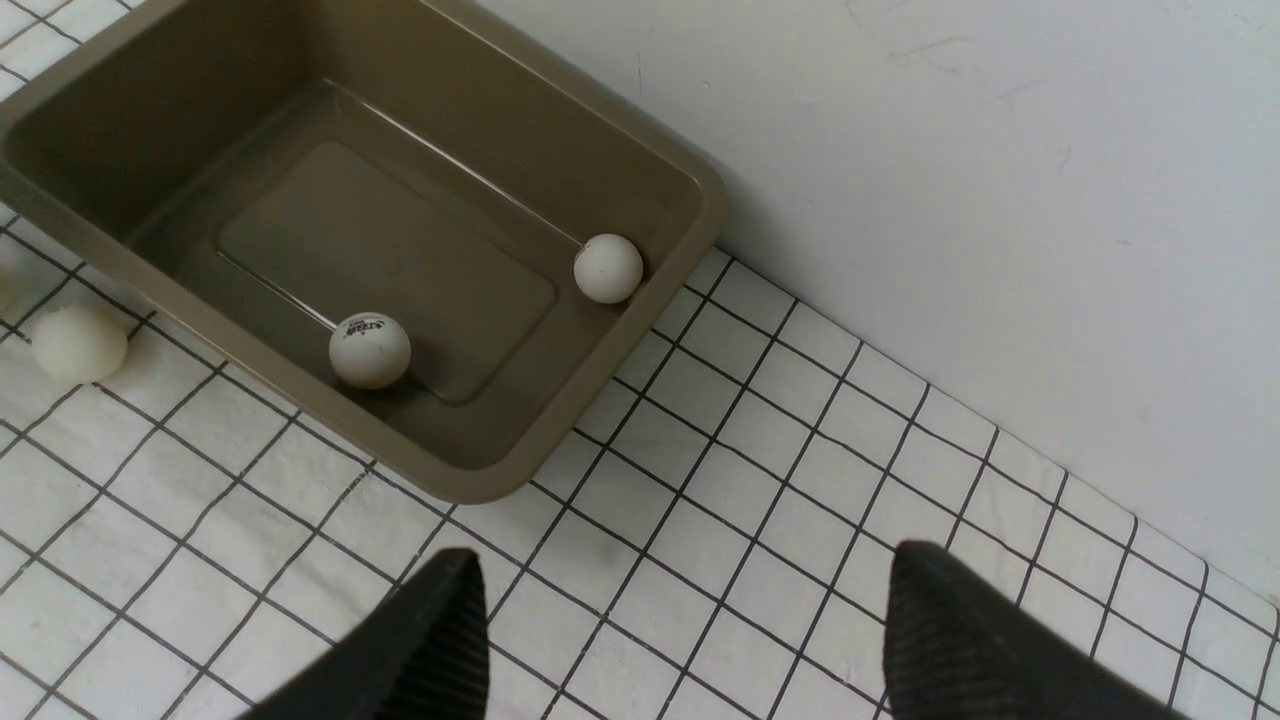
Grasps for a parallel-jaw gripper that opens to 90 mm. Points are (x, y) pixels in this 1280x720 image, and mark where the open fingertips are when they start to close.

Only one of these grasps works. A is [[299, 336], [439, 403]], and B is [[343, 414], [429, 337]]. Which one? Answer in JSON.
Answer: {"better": "A", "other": "blocked"}

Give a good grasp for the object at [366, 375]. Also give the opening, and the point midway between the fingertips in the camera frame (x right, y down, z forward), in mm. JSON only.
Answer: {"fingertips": [[326, 339], [413, 396]], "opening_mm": 57, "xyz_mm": [-155, -4, 487]}

